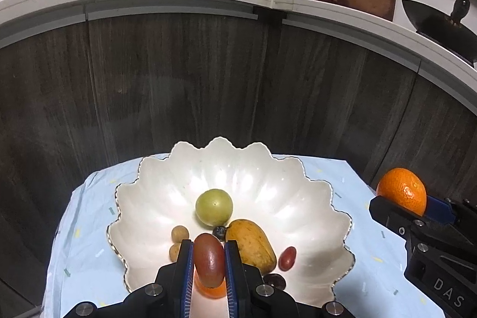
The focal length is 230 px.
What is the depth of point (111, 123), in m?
0.39
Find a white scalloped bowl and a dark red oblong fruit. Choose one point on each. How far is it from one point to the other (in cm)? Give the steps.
White scalloped bowl: at (272, 191), depth ≈ 34.0 cm
Dark red oblong fruit: at (208, 250), depth ≈ 11.1 cm
Gap across the image ≈ 10.0 cm
Depth gap = 34.0 − 11.1 = 22.9 cm
Straight-line distance = √(gap across the image² + depth gap²) = √(10.0² + 22.9²) = 25.0 cm
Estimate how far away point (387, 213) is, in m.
0.12
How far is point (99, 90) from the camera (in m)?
0.33
